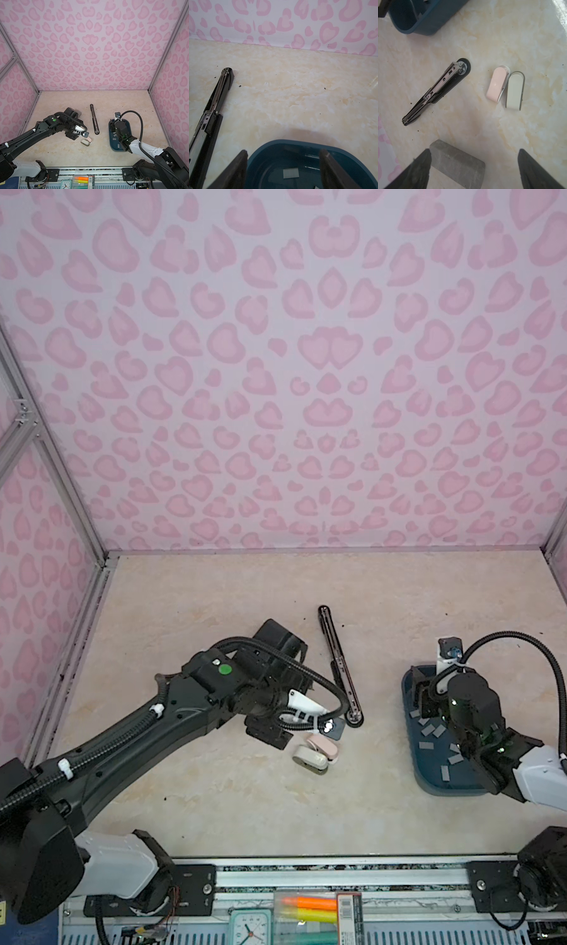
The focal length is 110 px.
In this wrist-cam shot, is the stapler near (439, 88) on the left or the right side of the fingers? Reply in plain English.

To line up with the stapler near (439, 88), the gripper must shift left.

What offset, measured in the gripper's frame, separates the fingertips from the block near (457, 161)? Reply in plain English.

Seen from the gripper's frame, the fingertips reach the block near (457, 161) by moving 38 millimetres left, 169 millimetres down and 103 millimetres forward.

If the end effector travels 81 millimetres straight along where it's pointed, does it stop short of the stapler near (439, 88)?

yep

